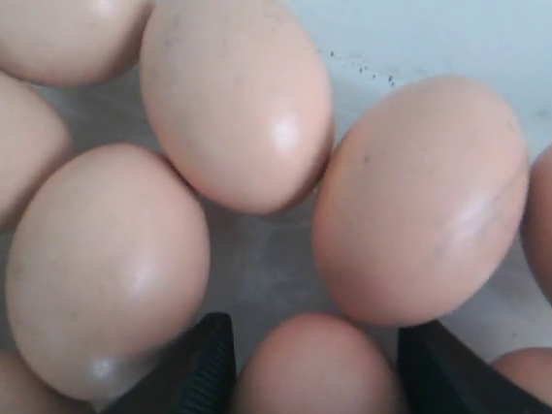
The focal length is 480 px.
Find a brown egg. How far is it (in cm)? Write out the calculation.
Pixel: (109, 266)
Edge pixels: (30, 203), (176, 335)
Apparent span = √((176 − 30)² + (335 − 203)²) = 197 px
Actual span ≈ 4.0 cm
Depth = focal length × actual span / apparent span = 480 × 4.0 / 197 = 9.7 cm
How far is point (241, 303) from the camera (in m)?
0.14
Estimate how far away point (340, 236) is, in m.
0.10
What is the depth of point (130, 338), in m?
0.09
